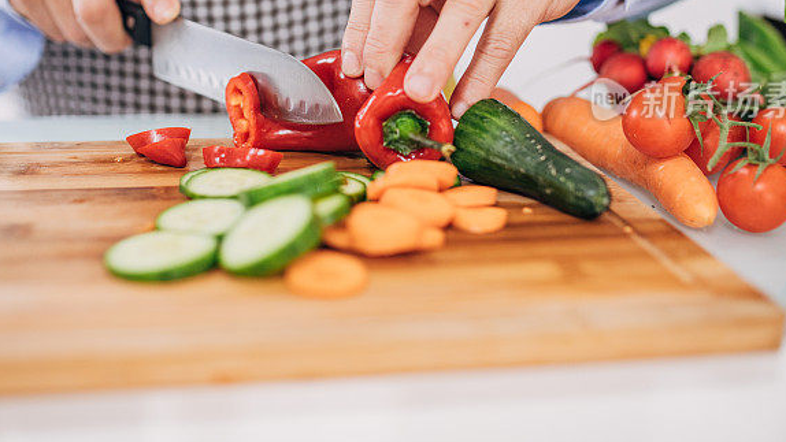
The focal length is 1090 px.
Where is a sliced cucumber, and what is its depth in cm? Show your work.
Position in the image: (160, 256)
Edges: (103, 260), (217, 252)
Apparent size = √((217 - 103)² + (260 - 252)²) = 114 px
Real size ≈ 6.2 cm
Depth = focal length · real size / apparent size = 1090 · 6.2 / 114 = 59.3 cm
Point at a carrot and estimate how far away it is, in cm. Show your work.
Position in the image: (633, 162)
Edges: (547, 106), (716, 212)
Apparent size = √((716 - 547)² + (212 - 106)²) = 199 px
Real size ≈ 13.9 cm
Depth = focal length · real size / apparent size = 1090 · 13.9 / 199 = 76.1 cm
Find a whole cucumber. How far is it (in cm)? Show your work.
Position in the image: (525, 162)
Edges: (458, 123), (607, 207)
Apparent size = √((607 - 458)² + (207 - 123)²) = 171 px
Real size ≈ 10.7 cm
Depth = focal length · real size / apparent size = 1090 · 10.7 / 171 = 68.2 cm
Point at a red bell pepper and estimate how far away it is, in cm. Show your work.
Position in the image: (290, 130)
Edges: (230, 121), (369, 97)
Apparent size = √((369 - 230)² + (121 - 97)²) = 141 px
Real size ≈ 10.0 cm
Depth = focal length · real size / apparent size = 1090 · 10.0 / 141 = 77.3 cm
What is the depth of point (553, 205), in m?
0.671
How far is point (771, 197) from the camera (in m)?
0.662
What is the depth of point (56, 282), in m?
0.583
